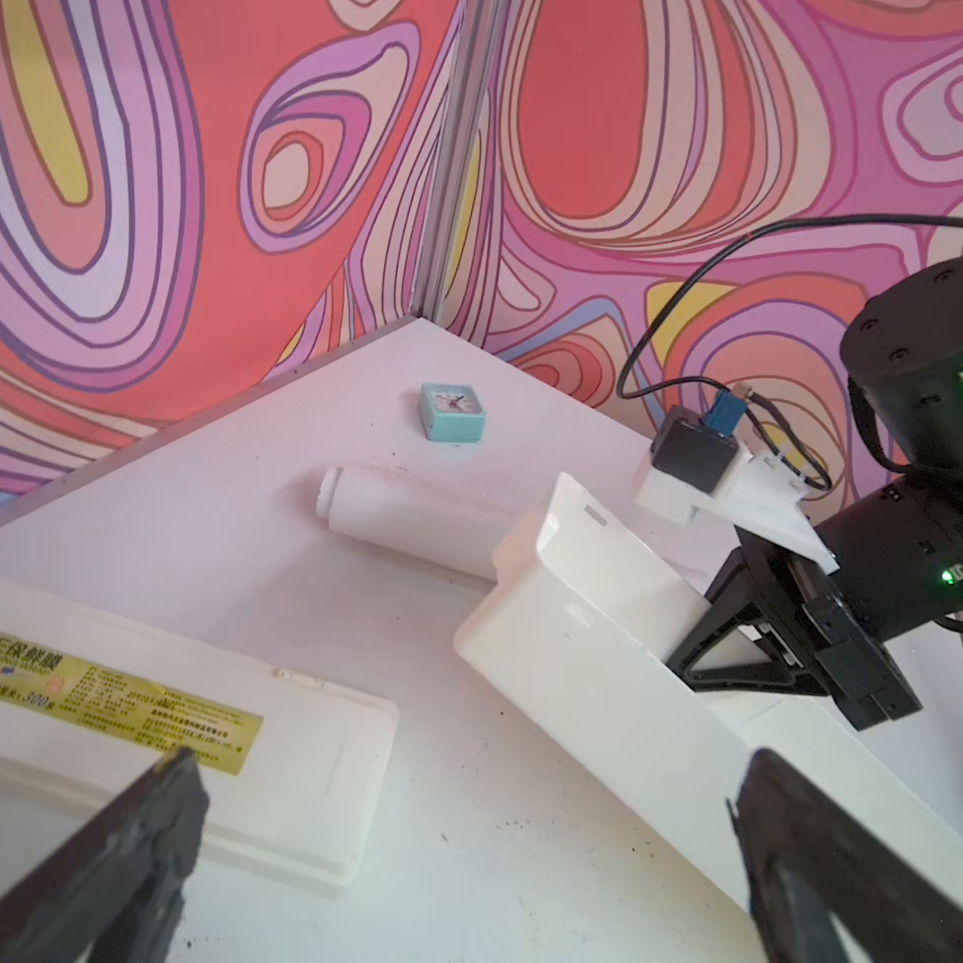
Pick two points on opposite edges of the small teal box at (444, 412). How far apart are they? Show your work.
Actual size ≈ 6.8 cm
Opposite edges: (420, 411), (485, 415)
Size in pixels = sqrt((485 - 420)^2 + (415 - 411)^2) = 65 px
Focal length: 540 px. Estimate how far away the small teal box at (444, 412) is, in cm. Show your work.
Distance from the camera = focal length * actual size / size in pixels = 540 * 6.8 / 65 = 56.5 cm
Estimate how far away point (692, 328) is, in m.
0.641
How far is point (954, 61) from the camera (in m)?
0.453
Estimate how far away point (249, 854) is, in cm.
26.9
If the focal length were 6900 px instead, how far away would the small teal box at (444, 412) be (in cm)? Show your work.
Distance from the camera = focal length * actual size / size in pixels = 6900 * 6.8 / 65 = 721.8 cm
